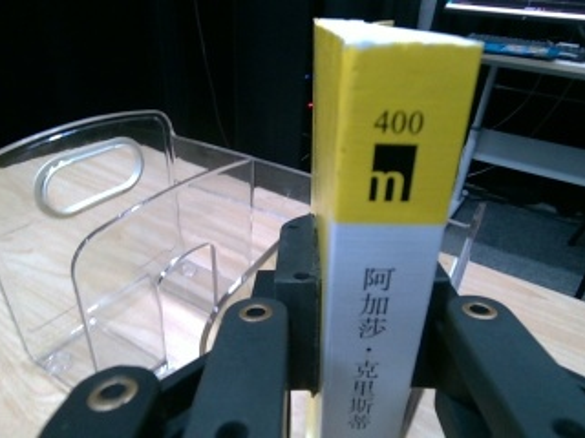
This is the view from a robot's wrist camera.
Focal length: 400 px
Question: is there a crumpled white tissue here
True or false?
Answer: false

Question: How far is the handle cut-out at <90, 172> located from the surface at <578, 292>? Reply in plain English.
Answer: The straight-line distance between the handle cut-out at <90, 172> and the surface at <578, 292> is 1.50 m.

